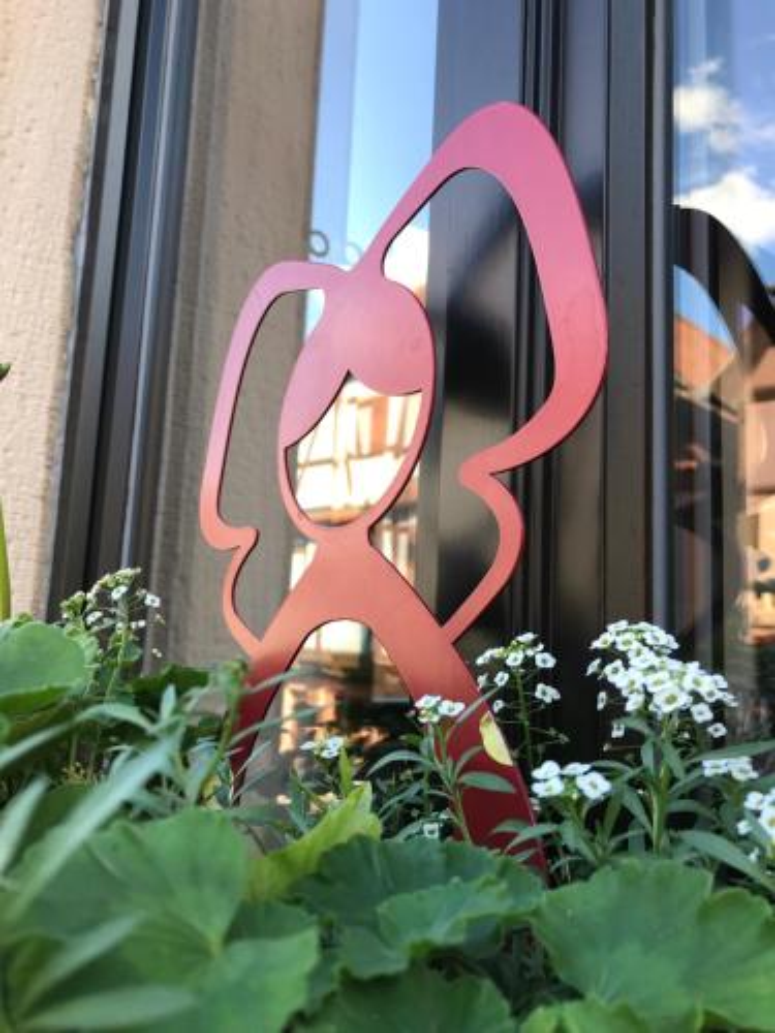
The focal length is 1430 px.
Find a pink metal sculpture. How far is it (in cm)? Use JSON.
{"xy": [406, 364], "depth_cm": 56.9}
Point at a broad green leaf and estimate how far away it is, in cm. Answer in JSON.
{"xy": [416, 901], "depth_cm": 35.4}
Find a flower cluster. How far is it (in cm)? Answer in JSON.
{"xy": [656, 678], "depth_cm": 44.5}
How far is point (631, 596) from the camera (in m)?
0.568
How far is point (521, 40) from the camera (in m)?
0.640
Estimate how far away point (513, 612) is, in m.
0.601
